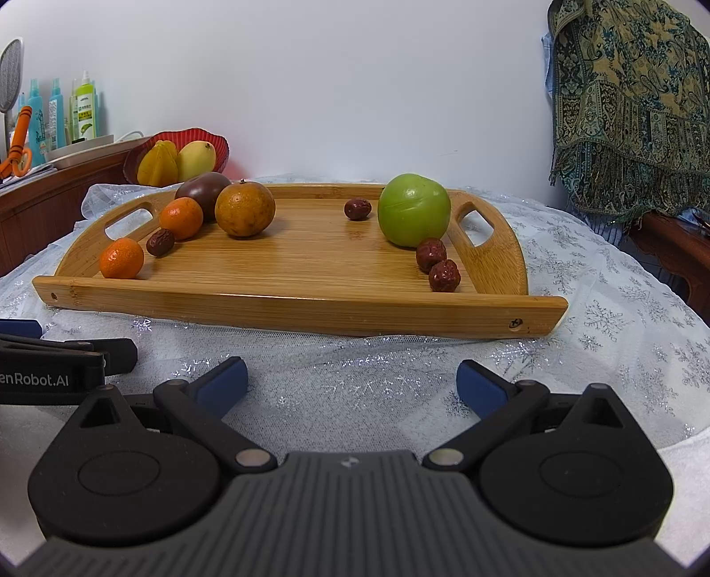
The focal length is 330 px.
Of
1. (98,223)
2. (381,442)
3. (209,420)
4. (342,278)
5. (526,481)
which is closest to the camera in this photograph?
(526,481)

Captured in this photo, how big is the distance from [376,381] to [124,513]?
0.428 feet

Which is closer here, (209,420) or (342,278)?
(209,420)

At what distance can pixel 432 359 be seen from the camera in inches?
6.45

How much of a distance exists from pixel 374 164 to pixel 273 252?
1.660ft

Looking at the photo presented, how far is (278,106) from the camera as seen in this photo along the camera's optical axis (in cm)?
63.7

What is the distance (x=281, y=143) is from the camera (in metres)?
0.68

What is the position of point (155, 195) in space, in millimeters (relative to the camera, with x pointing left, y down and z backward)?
(236, -107, -337)

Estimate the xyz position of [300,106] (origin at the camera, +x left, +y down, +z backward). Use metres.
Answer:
(0.111, -0.385, -0.635)

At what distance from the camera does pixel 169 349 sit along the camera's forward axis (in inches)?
6.39

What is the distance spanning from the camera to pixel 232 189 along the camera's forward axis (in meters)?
0.26

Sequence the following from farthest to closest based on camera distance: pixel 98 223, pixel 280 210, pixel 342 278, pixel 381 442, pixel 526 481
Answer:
pixel 280 210 > pixel 98 223 > pixel 342 278 > pixel 381 442 > pixel 526 481

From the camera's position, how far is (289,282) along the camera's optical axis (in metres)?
0.21

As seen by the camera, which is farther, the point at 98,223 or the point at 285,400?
the point at 98,223

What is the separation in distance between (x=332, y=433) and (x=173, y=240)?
22.1cm

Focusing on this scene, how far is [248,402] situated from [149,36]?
2.992ft

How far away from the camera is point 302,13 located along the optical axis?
528 mm

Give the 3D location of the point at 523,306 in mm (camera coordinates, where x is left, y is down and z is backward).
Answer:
(-90, 12, -158)

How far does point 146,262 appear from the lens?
0.24 m

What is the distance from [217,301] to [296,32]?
26.47 inches

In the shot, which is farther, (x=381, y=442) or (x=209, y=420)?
(x=381, y=442)

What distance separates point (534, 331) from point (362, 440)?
0.369 ft

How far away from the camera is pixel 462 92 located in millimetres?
593
